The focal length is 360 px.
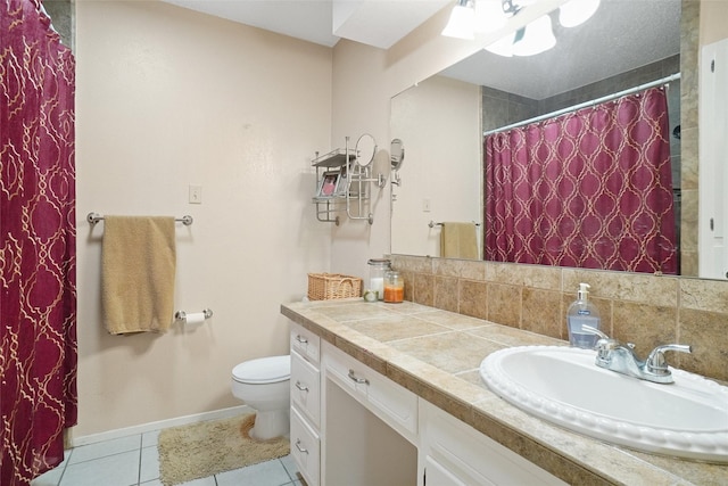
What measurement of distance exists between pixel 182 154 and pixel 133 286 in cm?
80

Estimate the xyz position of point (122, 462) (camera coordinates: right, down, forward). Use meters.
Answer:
(-1.19, 1.08, 1.77)

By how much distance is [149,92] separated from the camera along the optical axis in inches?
80.1

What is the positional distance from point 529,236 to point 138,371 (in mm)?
2134

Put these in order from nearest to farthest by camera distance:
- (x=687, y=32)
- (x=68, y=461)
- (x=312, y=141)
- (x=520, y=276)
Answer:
(x=687, y=32)
(x=520, y=276)
(x=68, y=461)
(x=312, y=141)

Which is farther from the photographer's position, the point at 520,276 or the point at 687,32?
the point at 520,276

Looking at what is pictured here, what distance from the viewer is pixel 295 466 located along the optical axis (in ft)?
5.82

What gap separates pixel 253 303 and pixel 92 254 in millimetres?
899

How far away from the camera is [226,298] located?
224 cm

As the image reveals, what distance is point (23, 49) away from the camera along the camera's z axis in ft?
4.09

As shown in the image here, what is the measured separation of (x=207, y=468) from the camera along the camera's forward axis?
5.65 feet

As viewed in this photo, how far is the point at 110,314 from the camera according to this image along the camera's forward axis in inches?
73.1

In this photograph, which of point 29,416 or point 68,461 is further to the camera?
point 68,461

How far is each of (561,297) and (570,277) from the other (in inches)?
2.7

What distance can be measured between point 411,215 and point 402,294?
0.40 m

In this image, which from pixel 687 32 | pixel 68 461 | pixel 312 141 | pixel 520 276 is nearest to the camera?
pixel 687 32

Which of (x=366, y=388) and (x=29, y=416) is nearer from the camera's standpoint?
(x=366, y=388)

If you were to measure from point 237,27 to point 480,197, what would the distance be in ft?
6.31

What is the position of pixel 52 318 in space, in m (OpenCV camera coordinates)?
(-1.27, 0.31, 1.46)

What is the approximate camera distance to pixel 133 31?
199cm

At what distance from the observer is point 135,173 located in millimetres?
1997

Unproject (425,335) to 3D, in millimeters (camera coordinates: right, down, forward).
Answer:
(203, 301, 1173)

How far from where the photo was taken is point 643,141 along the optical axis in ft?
3.11
